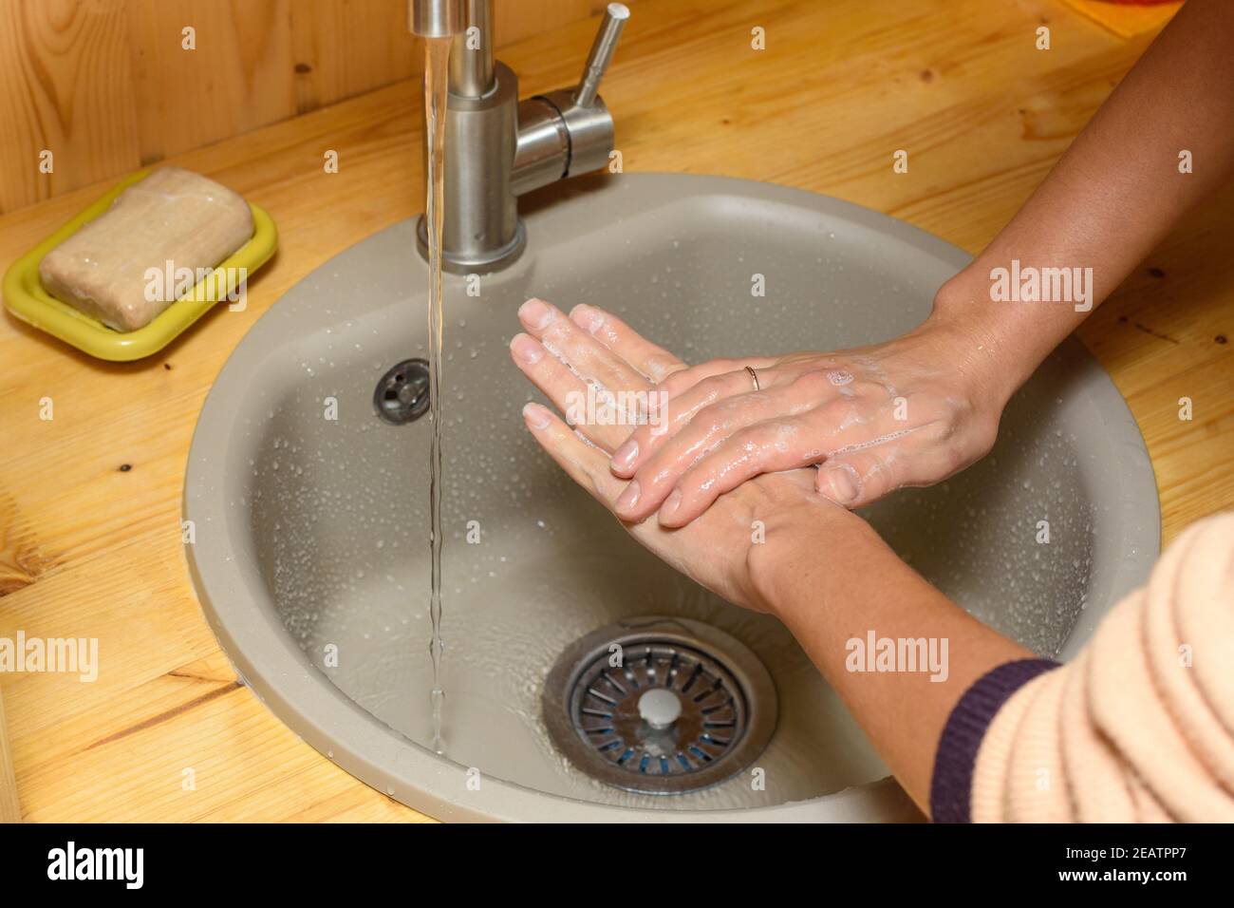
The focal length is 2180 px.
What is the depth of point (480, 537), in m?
1.19
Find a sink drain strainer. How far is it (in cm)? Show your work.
Location: (659, 705)
Endpoints: (543, 702), (775, 709)
Size in the image = sqrt((775 - 543)**2 + (709 - 702)**2) = 232 px
Physical size ~ 12.3 cm
Depth = focal length * physical size / size in the image = 2180 * 12.3 / 232 = 115.6 cm
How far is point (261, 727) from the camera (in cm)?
91.9
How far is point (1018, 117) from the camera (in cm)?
122.0
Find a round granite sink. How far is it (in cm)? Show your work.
Location: (562, 553)
Endpoints: (192, 545), (1147, 463)
Size in the image = sqrt((1147 - 192)**2 + (545 - 463)**2) = 959 px
Physical size ~ 49.4 cm
Depth = focal length * physical size / size in the image = 2180 * 49.4 / 959 = 112.3 cm
